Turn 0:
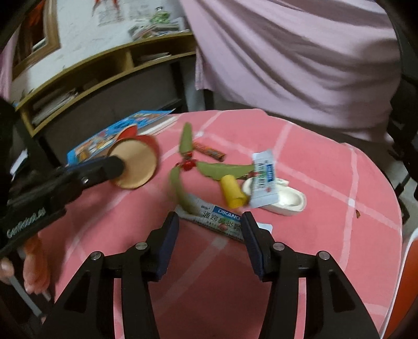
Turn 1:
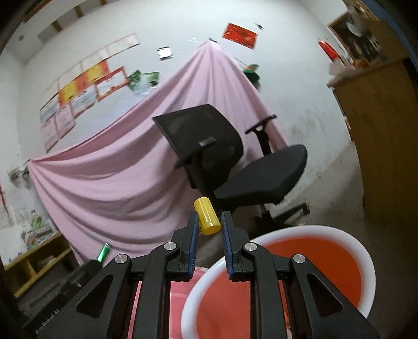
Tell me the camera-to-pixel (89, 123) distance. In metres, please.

about 0.906 m

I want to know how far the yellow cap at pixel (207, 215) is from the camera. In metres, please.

about 0.121 m

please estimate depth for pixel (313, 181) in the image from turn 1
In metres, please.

about 1.246 m

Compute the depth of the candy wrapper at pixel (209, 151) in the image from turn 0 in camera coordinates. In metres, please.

about 0.179 m

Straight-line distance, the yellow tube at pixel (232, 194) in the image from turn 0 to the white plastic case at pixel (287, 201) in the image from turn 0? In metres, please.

about 0.047 m

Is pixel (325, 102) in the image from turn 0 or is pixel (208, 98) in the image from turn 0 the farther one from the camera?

pixel (208, 98) in the image from turn 0

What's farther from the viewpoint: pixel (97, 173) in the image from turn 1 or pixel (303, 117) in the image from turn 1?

pixel (303, 117) in the image from turn 1

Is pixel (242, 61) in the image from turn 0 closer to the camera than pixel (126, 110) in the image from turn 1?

yes

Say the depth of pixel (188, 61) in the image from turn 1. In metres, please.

about 1.006 m

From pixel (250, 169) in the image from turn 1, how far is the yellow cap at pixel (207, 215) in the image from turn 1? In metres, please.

about 0.678 m

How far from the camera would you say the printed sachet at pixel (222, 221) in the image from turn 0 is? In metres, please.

about 0.114 m

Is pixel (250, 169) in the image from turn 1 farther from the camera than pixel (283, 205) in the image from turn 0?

yes

